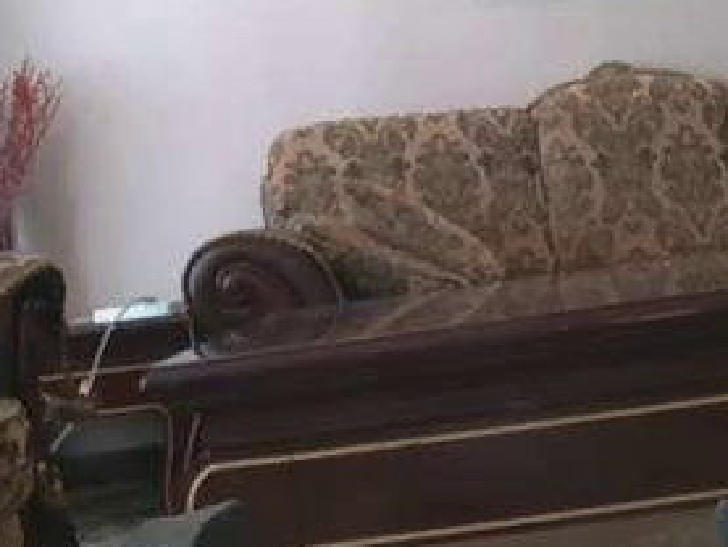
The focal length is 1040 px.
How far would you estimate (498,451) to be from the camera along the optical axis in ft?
3.168

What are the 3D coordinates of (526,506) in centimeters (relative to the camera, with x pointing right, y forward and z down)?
(15.5, 97.0, 22.1)

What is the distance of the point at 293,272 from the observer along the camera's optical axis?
2177mm

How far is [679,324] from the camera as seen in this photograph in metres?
0.937

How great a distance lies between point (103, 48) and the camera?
10.144 feet

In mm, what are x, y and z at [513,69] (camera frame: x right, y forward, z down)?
(444, 3036, -598)

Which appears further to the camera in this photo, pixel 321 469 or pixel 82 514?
pixel 82 514

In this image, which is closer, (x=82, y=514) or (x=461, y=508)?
(x=461, y=508)

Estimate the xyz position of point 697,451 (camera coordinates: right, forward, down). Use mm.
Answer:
(317, 961, 169)

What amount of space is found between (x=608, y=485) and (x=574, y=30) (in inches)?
90.02

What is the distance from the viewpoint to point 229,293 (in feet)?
7.152

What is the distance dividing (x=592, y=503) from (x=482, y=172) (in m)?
1.848

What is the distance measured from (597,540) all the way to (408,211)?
2.772 feet

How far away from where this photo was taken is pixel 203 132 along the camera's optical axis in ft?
10.115

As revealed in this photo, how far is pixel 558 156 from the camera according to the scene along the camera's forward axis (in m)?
2.756

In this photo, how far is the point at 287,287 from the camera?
217.5 cm

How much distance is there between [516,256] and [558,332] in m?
1.781

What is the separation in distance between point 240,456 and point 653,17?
2435 mm

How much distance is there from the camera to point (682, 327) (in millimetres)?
939

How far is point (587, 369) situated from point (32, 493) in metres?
1.051
